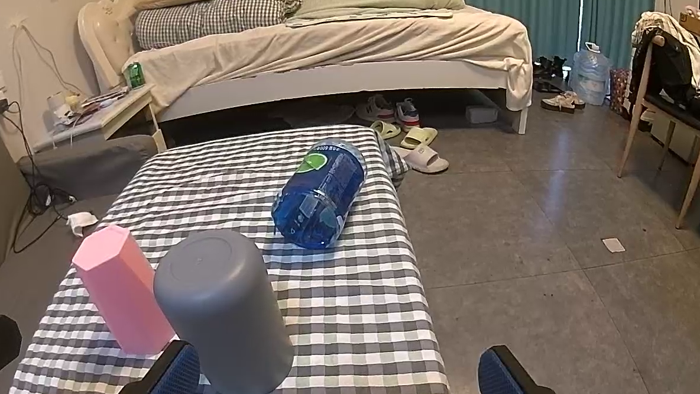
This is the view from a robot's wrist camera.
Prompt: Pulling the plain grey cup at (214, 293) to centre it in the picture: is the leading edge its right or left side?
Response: Right

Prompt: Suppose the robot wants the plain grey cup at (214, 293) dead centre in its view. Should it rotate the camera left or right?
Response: Left

